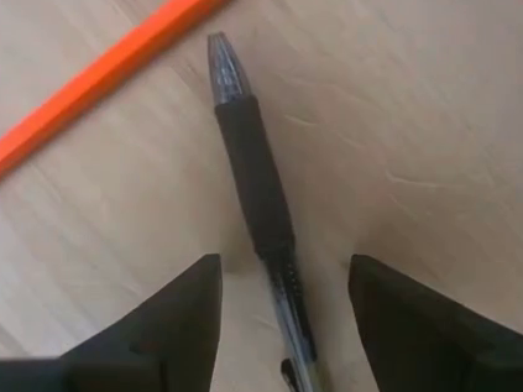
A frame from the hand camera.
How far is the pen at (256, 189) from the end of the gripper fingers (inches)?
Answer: 1.1
